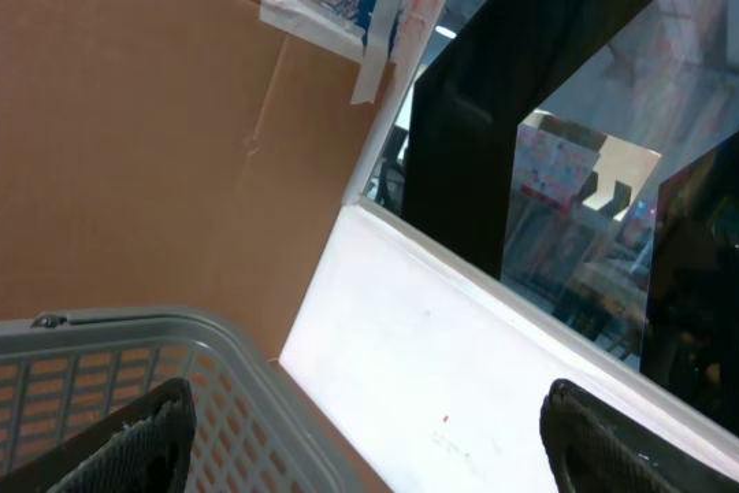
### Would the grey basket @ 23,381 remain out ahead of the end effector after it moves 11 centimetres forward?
yes

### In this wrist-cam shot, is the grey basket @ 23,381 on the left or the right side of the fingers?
left

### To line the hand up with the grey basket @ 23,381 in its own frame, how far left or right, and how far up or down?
28.7 centimetres to the left, then 19.2 centimetres down

